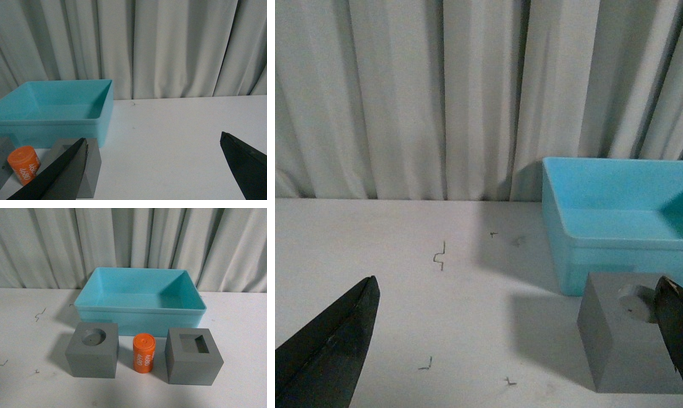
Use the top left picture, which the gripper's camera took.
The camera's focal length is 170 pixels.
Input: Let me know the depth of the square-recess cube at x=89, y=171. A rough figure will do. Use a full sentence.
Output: The distance between the lens and the square-recess cube at x=89, y=171 is 31cm.
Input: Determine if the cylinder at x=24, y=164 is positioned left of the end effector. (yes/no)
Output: Yes.
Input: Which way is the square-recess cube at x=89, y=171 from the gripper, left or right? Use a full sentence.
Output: To line up with the square-recess cube at x=89, y=171, the gripper must shift left.
